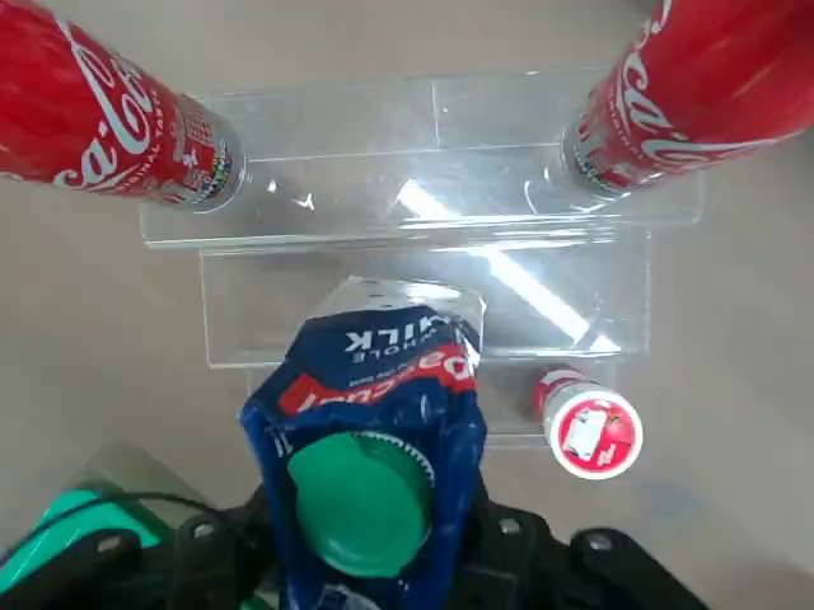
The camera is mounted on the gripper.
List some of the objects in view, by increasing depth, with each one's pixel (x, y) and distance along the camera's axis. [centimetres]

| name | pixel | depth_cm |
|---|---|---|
| green plastic object | [364, 501] | 9.5 |
| red soda bottle | [703, 83] | 12.0 |
| red soda bottle | [75, 113] | 14.1 |
| clear acrylic shelf | [453, 160] | 24.7 |
| small white red bottle | [590, 430] | 29.4 |
| clear acrylic shelf | [505, 392] | 40.8 |

